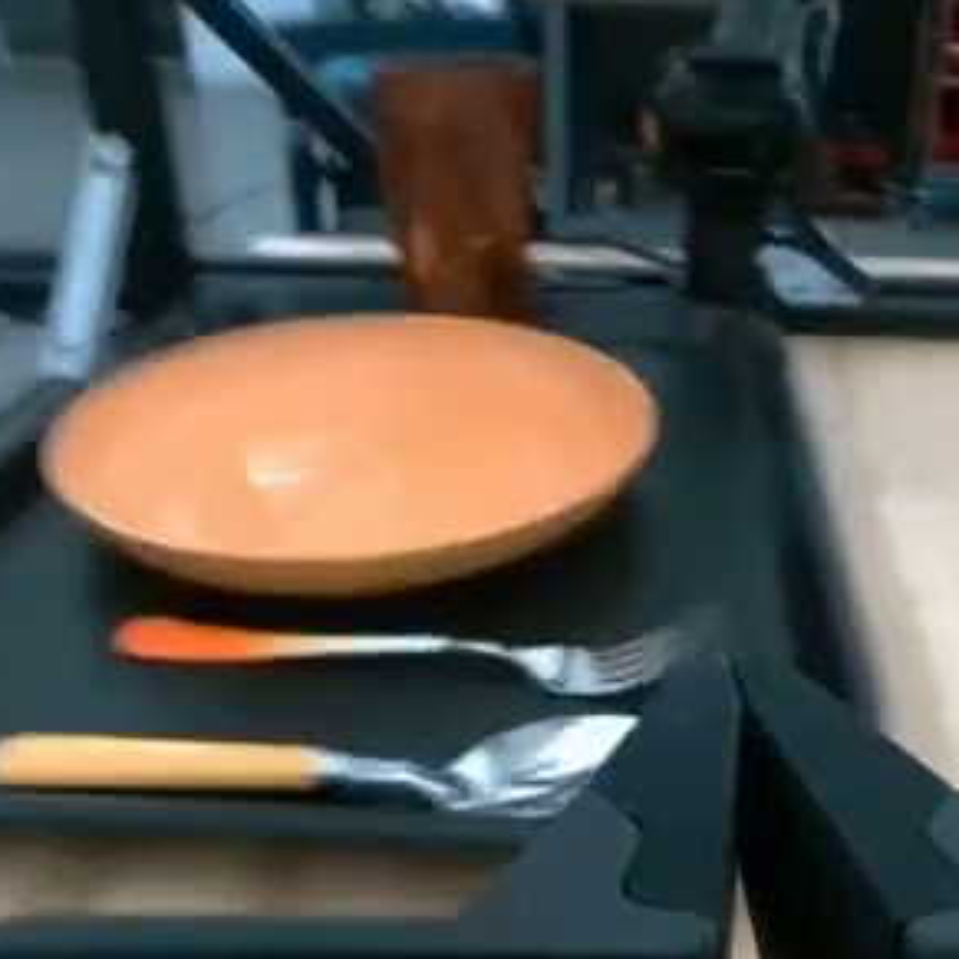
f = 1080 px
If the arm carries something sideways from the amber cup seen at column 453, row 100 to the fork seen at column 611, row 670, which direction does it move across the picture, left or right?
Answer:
right
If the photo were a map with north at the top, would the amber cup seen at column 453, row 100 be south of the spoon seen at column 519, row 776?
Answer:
no
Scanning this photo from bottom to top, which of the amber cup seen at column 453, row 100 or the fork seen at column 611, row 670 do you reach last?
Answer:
the amber cup
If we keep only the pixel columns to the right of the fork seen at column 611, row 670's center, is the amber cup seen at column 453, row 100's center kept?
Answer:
no
